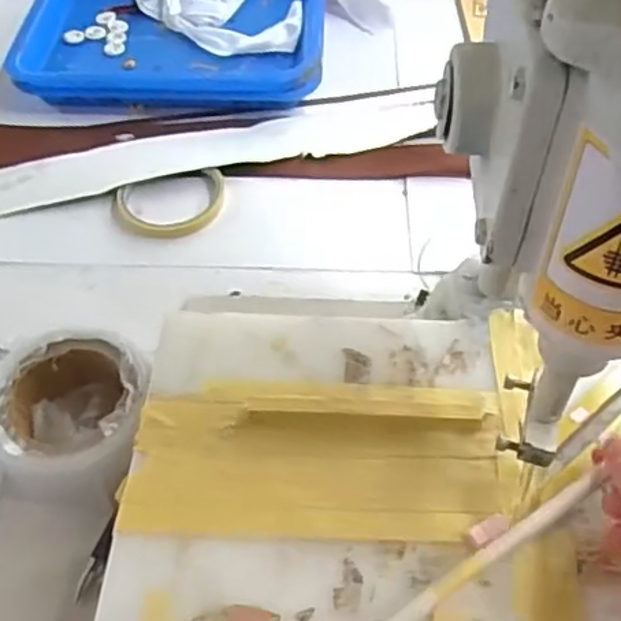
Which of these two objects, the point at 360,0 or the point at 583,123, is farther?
the point at 360,0

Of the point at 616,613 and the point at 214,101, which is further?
the point at 214,101

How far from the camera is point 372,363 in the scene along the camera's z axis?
459mm

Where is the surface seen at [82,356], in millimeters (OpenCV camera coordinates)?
(-156, 31, 525)

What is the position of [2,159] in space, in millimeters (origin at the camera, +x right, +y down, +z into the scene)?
(-272, -133, 667)

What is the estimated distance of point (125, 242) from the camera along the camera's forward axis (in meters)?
0.599

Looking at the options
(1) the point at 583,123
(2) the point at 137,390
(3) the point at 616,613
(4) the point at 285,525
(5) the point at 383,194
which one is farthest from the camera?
(5) the point at 383,194

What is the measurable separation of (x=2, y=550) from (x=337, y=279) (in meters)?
0.287

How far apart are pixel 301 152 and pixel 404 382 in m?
0.268

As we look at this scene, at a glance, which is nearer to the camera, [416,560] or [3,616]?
[416,560]

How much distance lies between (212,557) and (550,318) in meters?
0.213

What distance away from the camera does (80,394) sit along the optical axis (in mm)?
514

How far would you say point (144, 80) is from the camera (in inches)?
27.70

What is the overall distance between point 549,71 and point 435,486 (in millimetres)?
247

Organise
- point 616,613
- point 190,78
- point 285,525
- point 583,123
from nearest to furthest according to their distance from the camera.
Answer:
point 583,123
point 616,613
point 285,525
point 190,78

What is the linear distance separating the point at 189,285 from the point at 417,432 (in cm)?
22.8

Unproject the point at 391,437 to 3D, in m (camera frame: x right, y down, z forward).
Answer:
(0.045, 0.069, 0.423)

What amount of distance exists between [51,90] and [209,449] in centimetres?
41.8

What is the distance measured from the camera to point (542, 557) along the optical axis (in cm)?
38.5

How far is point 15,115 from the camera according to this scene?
2.254 feet

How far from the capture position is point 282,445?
16.66 inches

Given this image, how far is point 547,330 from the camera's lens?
301 millimetres

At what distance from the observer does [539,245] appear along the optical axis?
280 mm
